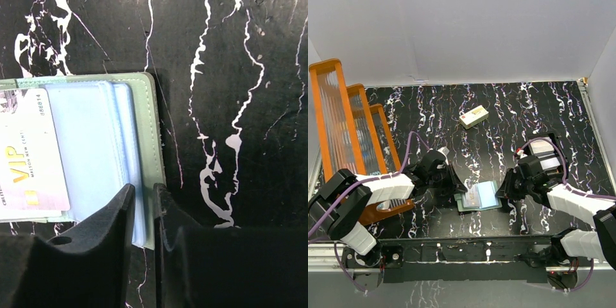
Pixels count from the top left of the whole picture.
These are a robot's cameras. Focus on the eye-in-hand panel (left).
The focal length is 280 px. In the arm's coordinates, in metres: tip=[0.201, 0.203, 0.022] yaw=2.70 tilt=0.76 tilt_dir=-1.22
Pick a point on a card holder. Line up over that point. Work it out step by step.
Card holder: at (153, 128)
Going straight down, the gripper lands at: (147, 186)
Gap right in the image ≈ 0.003 m
Gap up in the image ≈ 0.033 m
Image right, in the arm's axes = (cos(yaw), sin(yaw)) = (cos(2.70), sin(2.70)) = (-0.904, 0.427)
Image up, in the arm's axes = (-sin(yaw), cos(yaw)) = (-0.427, -0.904)
Move = gap right × image right + gap up × image up = 0.003 × (-0.904, 0.427) + 0.033 × (-0.427, -0.904) = (-0.017, -0.029) m
Goal = tip + move = (0.201, 0.203) + (-0.017, -0.029) = (0.184, 0.174) m
Length of the move = √((-0.017)² + (-0.029)²) = 0.034 m
Lined up before moving (within 0.02 m)? 0.034 ≥ 0.02, so no
